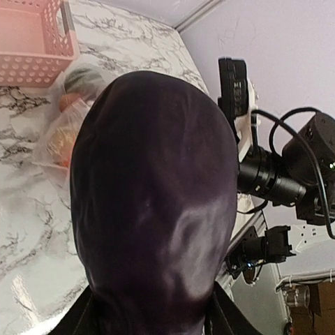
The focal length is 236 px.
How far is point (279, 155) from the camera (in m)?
0.233
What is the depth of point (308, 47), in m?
0.524
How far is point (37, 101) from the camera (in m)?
0.323
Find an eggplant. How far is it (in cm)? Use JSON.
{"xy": [153, 210], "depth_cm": 7.0}
